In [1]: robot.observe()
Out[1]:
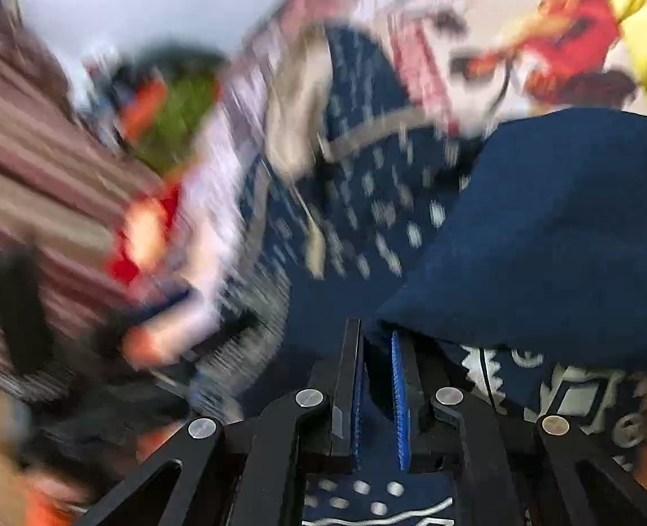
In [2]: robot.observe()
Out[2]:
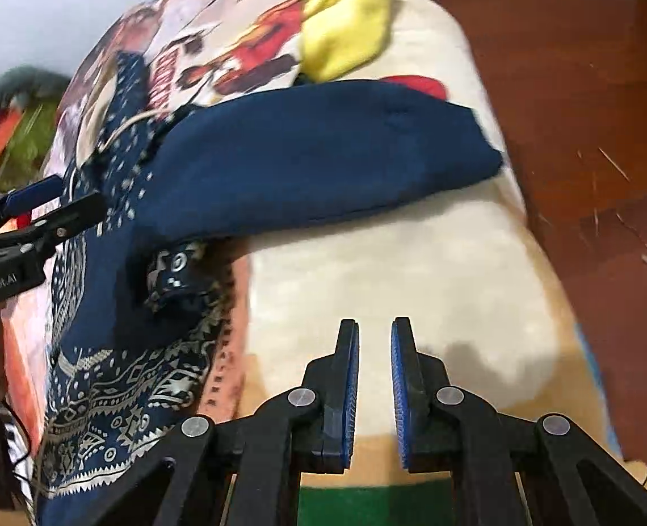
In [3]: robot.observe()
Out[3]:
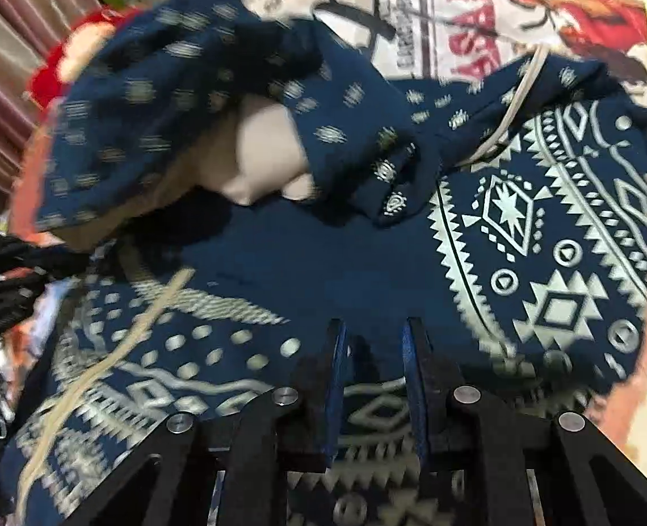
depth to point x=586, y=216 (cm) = 12
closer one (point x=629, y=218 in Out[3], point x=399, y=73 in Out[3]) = point x=629, y=218 in Out[3]
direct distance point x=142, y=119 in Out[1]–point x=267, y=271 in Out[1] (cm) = 141
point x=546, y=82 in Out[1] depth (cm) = 19
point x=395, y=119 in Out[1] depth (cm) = 22
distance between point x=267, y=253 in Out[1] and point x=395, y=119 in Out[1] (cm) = 20
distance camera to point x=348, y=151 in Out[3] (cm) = 15
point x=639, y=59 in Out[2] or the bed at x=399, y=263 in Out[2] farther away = point x=639, y=59 in Out[2]
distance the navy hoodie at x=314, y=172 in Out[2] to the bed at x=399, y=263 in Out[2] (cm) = 7
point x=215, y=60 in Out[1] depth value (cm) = 149
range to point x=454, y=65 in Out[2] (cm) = 33
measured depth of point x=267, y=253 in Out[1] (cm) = 37
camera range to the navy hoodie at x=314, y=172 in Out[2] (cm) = 21
